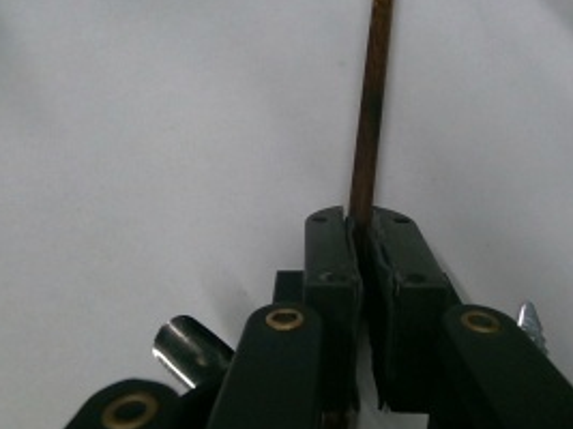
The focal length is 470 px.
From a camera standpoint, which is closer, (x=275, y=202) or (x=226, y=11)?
(x=275, y=202)

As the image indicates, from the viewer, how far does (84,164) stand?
0.415ft

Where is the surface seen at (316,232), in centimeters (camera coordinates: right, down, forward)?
(0.6, 0.3, 8.9)

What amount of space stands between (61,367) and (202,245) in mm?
42

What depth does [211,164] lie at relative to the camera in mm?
124

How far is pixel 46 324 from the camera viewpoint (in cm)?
11.3

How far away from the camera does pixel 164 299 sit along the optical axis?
11.3 cm

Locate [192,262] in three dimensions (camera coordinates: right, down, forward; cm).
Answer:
(-2.3, 1.2, 11.5)

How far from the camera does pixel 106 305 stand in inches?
4.46

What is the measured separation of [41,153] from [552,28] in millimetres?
148

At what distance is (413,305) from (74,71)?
0.388ft

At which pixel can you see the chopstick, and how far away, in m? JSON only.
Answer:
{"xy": [374, 93], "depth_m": 0.128}

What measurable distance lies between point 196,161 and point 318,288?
0.065 meters

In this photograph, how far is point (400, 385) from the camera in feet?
0.237

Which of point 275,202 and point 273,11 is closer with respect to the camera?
point 275,202

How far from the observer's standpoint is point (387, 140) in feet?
0.403

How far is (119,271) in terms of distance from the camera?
0.380 ft
